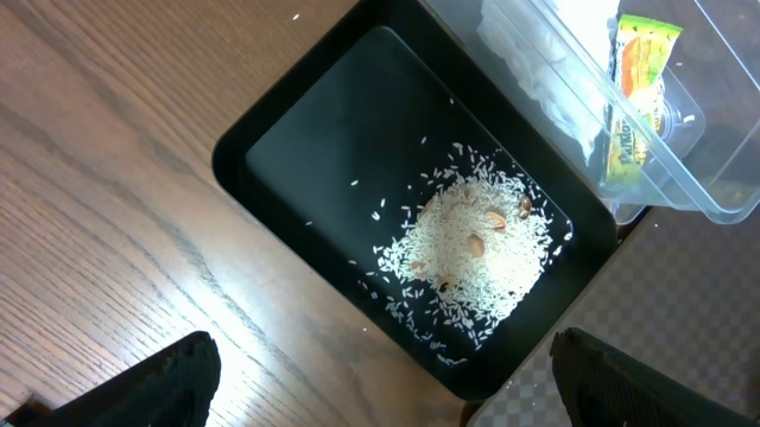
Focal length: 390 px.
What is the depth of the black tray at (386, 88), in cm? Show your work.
Physical size ~ 28.2 cm
Edge pixels: (293, 67), (550, 324)
Size in pixels = sqrt((550 - 293)**2 + (324 - 67)**2) = 363 px
Depth = focal length * physical size / size in pixels = 390 * 28.2 / 363 = 30.3 cm
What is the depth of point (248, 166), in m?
0.291
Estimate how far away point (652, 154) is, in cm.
25.3
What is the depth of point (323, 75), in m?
0.299
